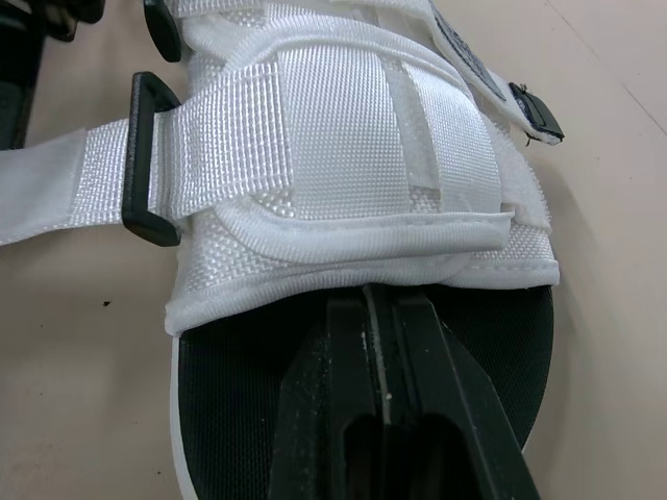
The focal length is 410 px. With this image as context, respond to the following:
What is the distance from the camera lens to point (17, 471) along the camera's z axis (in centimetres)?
8.5

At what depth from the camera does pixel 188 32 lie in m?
0.098

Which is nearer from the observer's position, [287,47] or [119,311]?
[287,47]

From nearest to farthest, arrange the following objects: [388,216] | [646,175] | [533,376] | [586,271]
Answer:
1. [388,216]
2. [533,376]
3. [586,271]
4. [646,175]

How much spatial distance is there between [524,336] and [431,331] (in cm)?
4.7

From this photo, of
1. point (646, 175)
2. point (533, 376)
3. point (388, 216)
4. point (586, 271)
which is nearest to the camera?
point (388, 216)

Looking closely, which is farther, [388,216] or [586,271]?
[586,271]

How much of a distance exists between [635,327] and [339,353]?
109mm

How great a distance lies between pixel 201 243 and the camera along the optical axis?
82mm

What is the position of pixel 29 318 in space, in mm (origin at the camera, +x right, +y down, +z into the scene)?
(-78, 17, 102)

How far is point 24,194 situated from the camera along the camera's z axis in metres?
0.102

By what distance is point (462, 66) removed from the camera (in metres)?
0.115

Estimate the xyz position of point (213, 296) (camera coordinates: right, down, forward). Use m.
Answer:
(-0.024, 0.009, 0.078)

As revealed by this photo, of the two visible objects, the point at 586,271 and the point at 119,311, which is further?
the point at 586,271

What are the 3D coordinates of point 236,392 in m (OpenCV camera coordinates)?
(-0.021, 0.029, 0.084)

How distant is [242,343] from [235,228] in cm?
2.5

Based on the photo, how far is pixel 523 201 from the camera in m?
0.104

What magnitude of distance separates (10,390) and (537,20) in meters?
0.277

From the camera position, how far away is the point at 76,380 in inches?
3.78

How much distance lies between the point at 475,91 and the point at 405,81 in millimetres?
44

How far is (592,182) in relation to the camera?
0.157m

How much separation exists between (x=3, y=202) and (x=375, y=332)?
0.101 meters

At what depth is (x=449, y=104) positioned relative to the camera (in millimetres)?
97
